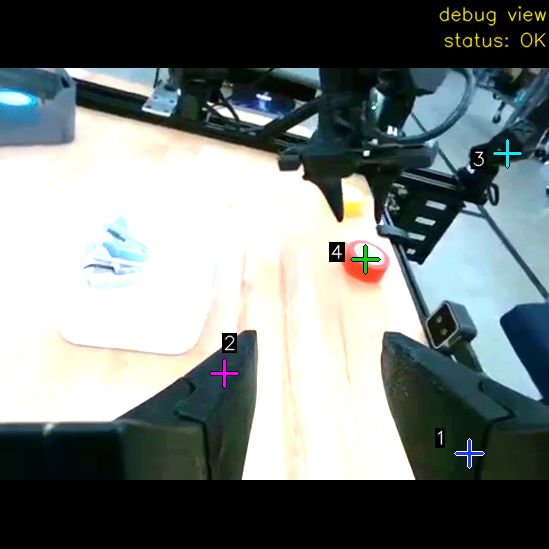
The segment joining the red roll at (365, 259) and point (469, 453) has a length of 444 mm.
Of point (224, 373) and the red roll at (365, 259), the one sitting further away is the red roll at (365, 259).
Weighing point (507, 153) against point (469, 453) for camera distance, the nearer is point (469, 453).
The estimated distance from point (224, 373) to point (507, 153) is 843 mm.
